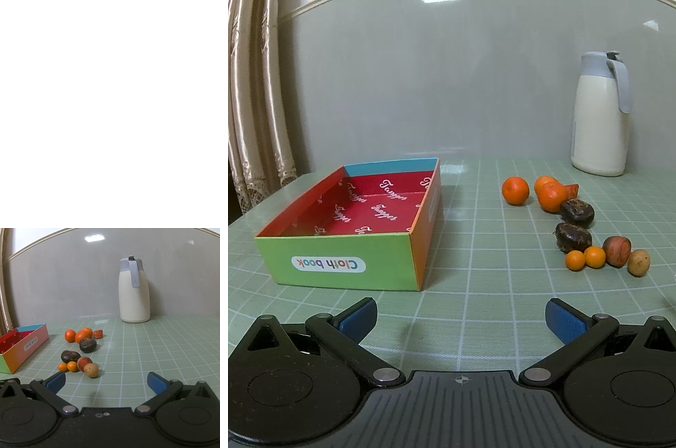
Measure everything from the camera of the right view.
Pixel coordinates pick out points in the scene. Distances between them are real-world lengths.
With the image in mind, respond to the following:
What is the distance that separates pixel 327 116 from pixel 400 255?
628mm

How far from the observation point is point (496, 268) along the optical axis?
0.778ft

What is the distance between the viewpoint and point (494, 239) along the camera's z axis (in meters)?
0.28

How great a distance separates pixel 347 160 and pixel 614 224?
665mm

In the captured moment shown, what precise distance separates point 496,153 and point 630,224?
1.275 feet

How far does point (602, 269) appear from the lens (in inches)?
8.61

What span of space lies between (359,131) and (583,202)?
22.87 inches

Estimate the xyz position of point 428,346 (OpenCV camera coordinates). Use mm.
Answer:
(-16, 83, 162)

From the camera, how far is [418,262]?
0.679ft

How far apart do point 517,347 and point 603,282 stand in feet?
0.36

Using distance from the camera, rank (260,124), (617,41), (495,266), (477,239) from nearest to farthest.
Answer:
1. (495,266)
2. (477,239)
3. (617,41)
4. (260,124)

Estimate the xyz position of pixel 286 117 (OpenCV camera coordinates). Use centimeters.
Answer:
(-50.7, -32.9, 62.2)

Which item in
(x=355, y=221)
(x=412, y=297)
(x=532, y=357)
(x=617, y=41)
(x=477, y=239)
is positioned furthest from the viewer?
(x=617, y=41)

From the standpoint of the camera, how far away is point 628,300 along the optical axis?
177 mm

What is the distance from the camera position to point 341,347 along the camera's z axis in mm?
71

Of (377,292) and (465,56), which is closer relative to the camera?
(377,292)

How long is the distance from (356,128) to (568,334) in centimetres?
69.1

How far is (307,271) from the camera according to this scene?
8.19 inches

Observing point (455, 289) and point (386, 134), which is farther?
point (386, 134)

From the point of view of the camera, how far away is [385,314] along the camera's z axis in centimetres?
19.0

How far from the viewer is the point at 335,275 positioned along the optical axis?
0.21m

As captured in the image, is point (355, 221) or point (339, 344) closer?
point (339, 344)

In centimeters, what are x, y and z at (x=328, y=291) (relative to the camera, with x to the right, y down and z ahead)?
(-11.5, 6.1, 21.5)
